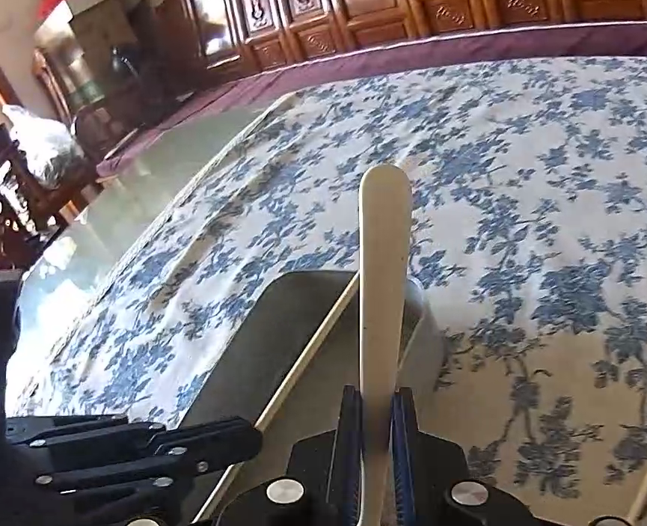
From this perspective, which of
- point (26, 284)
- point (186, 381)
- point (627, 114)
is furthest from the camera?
point (26, 284)

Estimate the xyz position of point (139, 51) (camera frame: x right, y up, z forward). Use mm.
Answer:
(-823, 925, 1755)

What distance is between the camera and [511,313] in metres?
0.29

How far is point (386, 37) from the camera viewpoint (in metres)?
1.32

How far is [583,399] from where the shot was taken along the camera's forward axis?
0.22 meters

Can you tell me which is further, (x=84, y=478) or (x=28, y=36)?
(x=28, y=36)

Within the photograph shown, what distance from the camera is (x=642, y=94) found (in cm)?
41.6

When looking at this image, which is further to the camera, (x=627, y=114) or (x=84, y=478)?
(x=627, y=114)

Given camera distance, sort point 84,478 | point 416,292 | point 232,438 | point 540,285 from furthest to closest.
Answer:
point 540,285 > point 416,292 > point 232,438 > point 84,478

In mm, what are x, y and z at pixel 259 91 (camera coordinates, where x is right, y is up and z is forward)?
(-214, 554, 1415)

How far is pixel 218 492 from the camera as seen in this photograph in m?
0.22

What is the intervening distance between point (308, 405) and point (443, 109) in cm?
42.3

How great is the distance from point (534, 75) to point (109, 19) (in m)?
1.93

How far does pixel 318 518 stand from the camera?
0.07 m

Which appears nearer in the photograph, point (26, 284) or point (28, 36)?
point (26, 284)

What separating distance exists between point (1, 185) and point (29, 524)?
4.833ft

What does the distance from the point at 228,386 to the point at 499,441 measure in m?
0.17

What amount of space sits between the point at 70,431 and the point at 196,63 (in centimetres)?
194.8

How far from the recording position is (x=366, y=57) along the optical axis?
49.83 inches

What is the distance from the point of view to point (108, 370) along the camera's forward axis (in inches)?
16.91

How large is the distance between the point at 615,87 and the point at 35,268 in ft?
3.33

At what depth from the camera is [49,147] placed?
1752mm

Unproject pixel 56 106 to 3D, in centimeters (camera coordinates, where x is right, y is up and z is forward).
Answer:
(-126.3, 73.6, 180.7)
